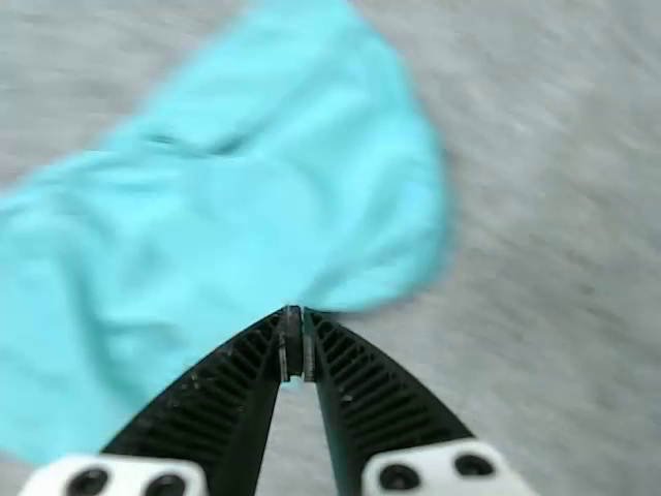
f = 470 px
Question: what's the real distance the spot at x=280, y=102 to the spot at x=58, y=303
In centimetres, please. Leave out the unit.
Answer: 16.5

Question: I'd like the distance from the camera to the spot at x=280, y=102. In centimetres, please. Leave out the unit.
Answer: 24.6

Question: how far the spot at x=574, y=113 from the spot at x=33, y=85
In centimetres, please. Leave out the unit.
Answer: 30.1

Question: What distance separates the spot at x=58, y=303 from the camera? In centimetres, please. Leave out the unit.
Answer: 26.2

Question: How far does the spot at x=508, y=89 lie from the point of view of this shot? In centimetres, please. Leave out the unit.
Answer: 24.9

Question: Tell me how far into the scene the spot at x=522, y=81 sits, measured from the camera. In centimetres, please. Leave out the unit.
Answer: 24.8

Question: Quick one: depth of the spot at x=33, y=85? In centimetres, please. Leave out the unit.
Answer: 27.3

